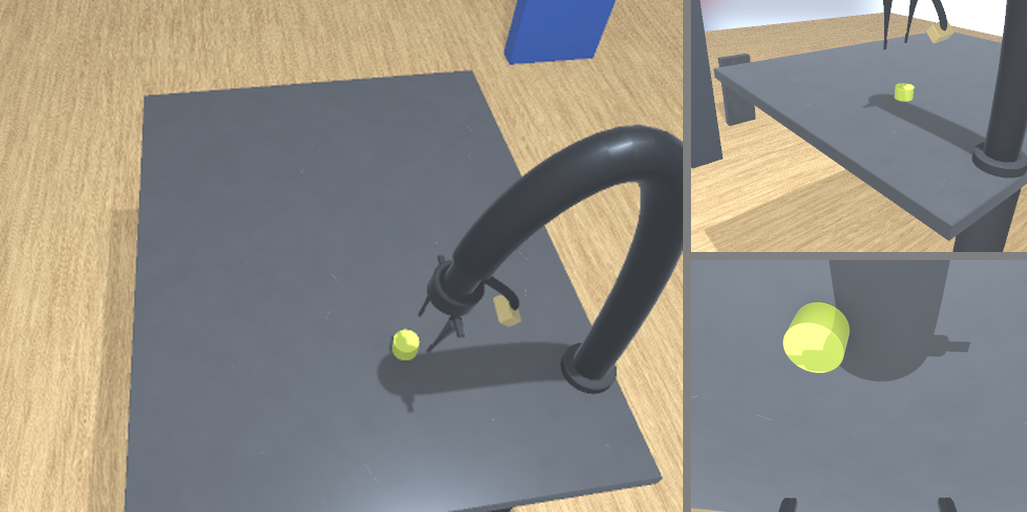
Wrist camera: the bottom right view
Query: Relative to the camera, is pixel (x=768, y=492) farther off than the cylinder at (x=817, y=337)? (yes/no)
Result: Yes
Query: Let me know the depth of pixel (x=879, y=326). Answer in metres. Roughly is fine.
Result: 0.21 metres
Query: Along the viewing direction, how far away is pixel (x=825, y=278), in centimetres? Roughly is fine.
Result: 18 centimetres
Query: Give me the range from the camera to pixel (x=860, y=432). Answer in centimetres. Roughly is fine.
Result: 31 centimetres
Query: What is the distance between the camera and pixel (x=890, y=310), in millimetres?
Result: 195 millimetres
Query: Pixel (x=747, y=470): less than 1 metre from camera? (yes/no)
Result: Yes
